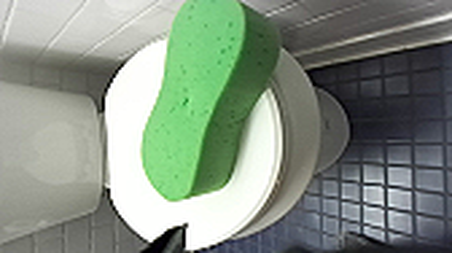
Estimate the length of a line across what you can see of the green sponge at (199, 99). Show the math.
Real size ≈ 10.4 cm
Edge pixels: (163, 90), (249, 113)
Apparent size = √((249 - 163)² + (113 - 90)²) = 89 px
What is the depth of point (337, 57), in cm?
59.8
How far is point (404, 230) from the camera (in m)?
0.541
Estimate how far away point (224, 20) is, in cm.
21.7
